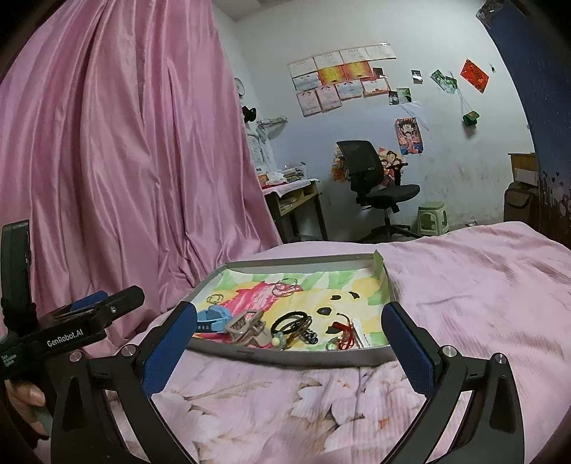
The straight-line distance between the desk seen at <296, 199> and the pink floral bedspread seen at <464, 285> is 128.6 centimeters.
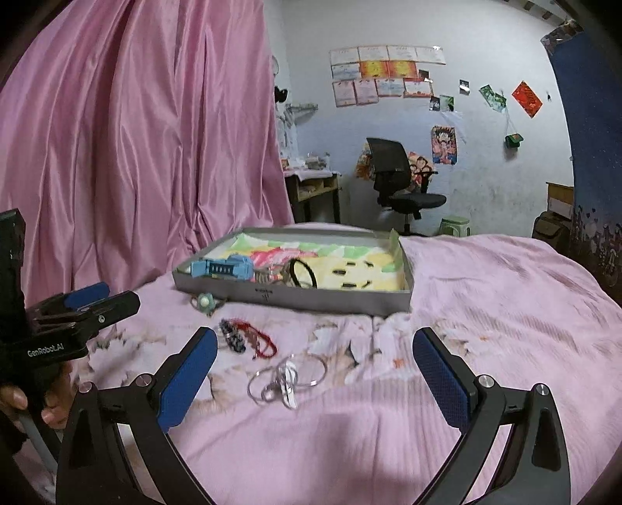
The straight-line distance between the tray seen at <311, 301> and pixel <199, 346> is 20.2 centimeters.
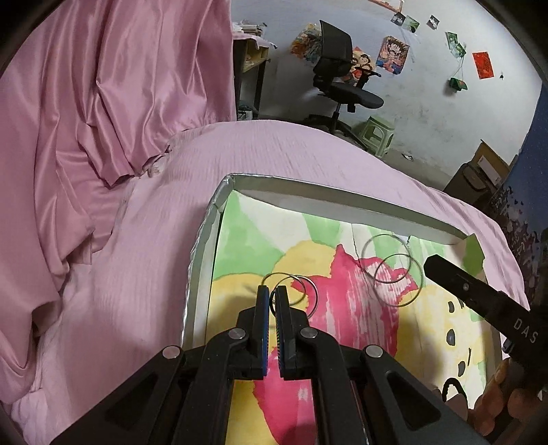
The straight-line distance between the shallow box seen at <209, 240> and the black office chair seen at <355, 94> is 144.1 centimeters.
